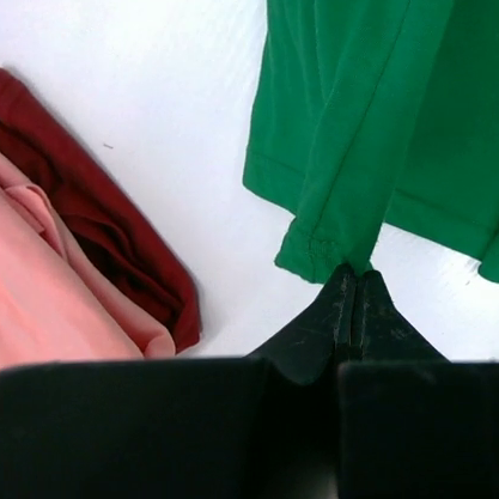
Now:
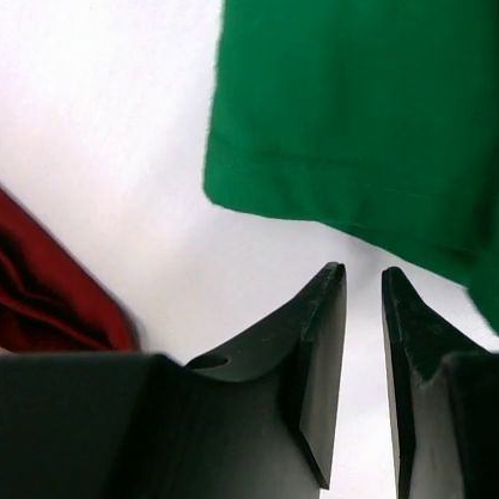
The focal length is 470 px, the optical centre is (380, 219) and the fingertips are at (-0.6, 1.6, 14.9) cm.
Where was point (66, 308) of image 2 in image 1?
[154, 271]
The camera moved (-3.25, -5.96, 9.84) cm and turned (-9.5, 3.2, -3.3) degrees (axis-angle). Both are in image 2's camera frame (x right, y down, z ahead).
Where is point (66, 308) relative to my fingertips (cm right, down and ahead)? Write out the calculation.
Match in image 1: (154, 271)
Lens distortion: small
With the camera's turn undone = (154, 271) rotated by (9.5, -3.2, 3.3) degrees = (121, 179)
Shift in y = 179 - 308 = -129 px
Pixels from centre = 179 - 219 = -40 px
Depth = (focal length * move down - pixels from centre * move ahead) / shift = (470 * (-5.96) - (-40) * 9.84) / (-129) = (-2801.2 - (-393.6)) / (-129) = -2407.6 / (-129) = 18.7 cm
Right of the camera ≈ -12.7 cm
Down from the camera ≈ 3.6 cm
Offset = (right, down, depth) - fingertips = (-12.7, 3.6, 18.7) - (-0.6, 1.6, 14.9) = (-12.1, 2.0, 3.8) cm
Between the fingers? no
